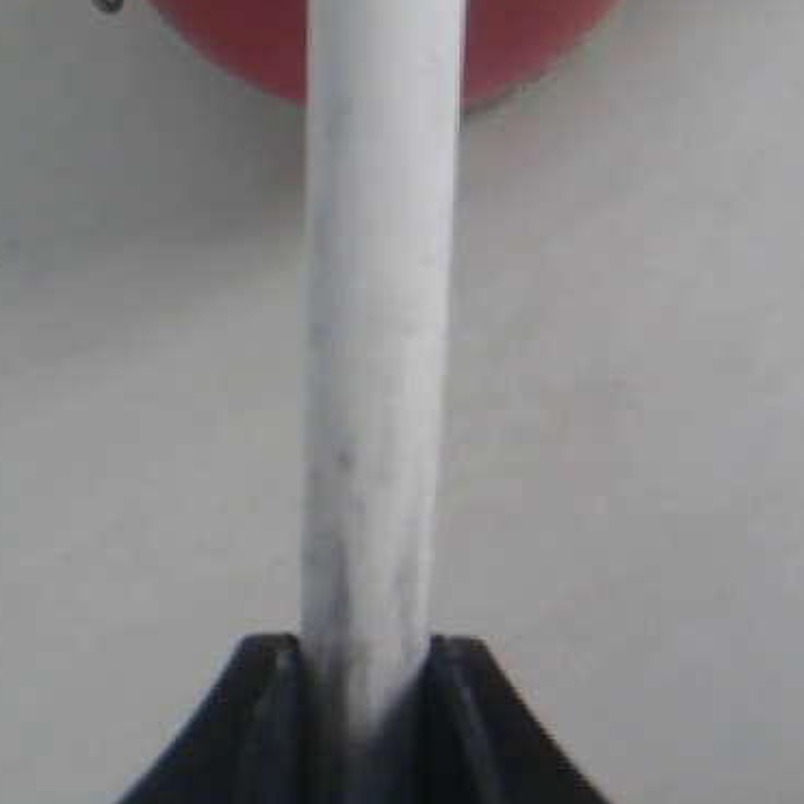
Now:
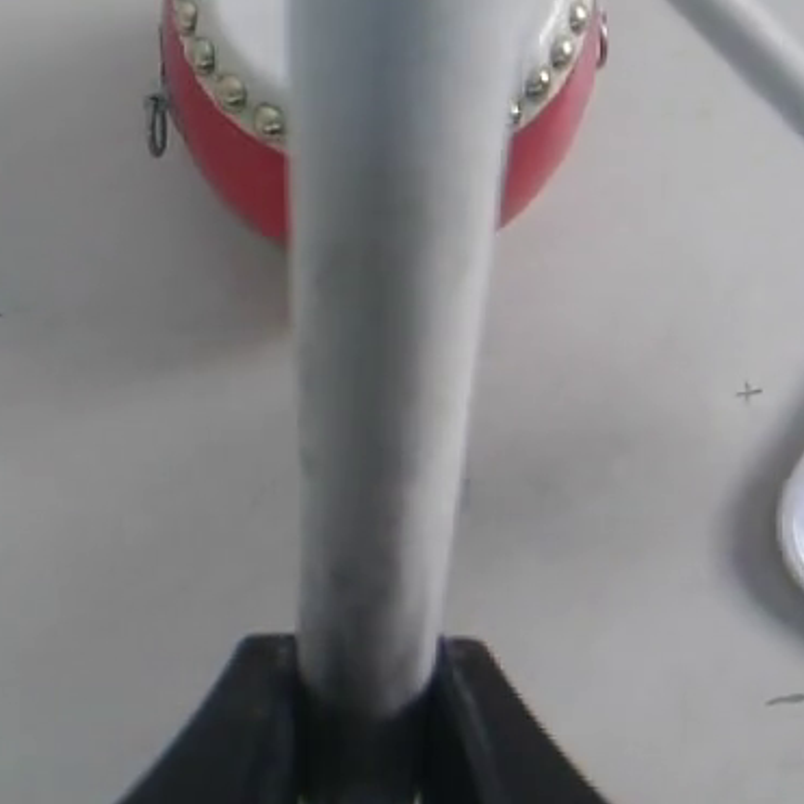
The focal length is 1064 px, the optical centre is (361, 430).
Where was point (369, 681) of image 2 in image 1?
moved
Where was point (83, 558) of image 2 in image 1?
[141, 548]
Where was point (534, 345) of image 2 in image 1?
[685, 168]
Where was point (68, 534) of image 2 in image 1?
[118, 522]
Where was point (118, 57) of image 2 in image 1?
out of view
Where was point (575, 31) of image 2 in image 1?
out of view
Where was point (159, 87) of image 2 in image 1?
out of view
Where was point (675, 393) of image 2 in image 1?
out of view
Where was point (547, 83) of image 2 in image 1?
out of view
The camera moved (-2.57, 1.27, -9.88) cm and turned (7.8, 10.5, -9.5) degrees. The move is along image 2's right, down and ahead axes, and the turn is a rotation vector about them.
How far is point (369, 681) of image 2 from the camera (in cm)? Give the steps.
Match in image 1: it moved, so can't triangulate
Estimated depth ≈ 10.3 cm
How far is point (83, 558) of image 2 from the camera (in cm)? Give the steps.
Match in image 1: (141, 548)
Lens distortion: small
Corrected for the turn = (141, 548) rotated by (-7.8, -10.5, 9.5) degrees = (-111, 651)
Parallax in x = -111 − 83 = -194 px
Pixels from centre = -111 − 361 = -472 px
Depth = (focal length × move right − pixels from centre × move ahead) ÷ parallax = (1064 × (-2.57) − (-472) × (-9.88)) ÷ (-194) = (-2734.48 − 4663.36) ÷ (-194) = -7397.84 ÷ (-194) = 38.1 cm
